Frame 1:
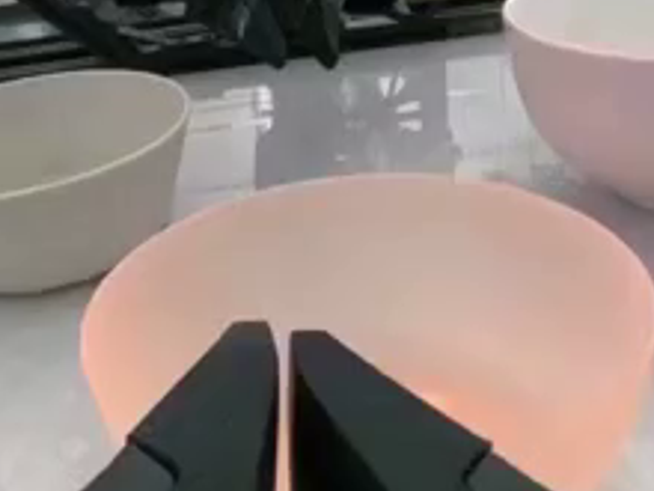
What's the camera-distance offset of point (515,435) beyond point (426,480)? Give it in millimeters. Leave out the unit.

215

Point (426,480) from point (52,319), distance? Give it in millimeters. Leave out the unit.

312

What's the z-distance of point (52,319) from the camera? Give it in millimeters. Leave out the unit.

363

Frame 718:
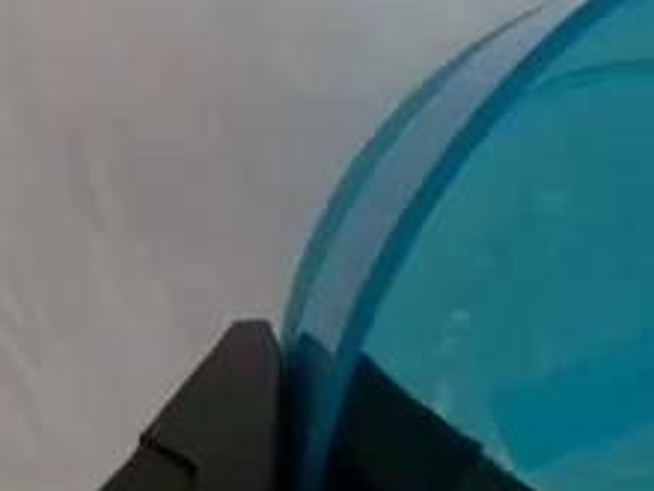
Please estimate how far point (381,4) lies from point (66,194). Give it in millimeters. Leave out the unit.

51

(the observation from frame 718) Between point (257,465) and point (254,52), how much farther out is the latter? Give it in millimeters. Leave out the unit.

60

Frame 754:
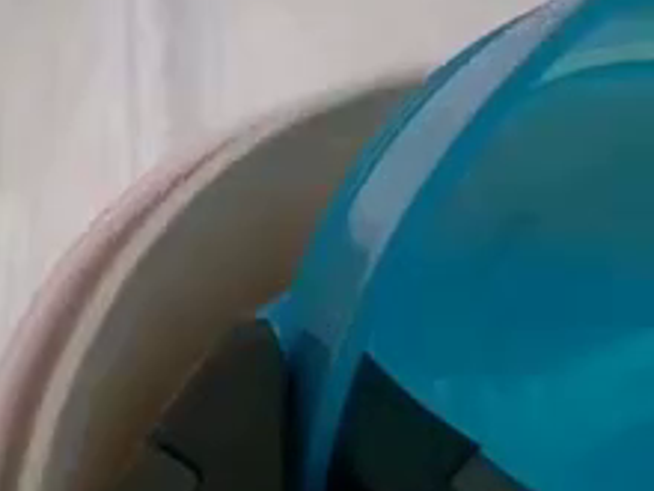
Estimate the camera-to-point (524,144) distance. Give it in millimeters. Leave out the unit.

131

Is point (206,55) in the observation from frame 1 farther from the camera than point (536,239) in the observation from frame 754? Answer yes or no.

yes

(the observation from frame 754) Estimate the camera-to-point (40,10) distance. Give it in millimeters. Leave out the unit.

287

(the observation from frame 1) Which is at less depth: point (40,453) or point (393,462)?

point (393,462)

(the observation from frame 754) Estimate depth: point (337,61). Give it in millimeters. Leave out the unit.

320

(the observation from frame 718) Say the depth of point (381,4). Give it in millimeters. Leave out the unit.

133

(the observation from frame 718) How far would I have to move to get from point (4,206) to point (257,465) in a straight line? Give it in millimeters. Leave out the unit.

78

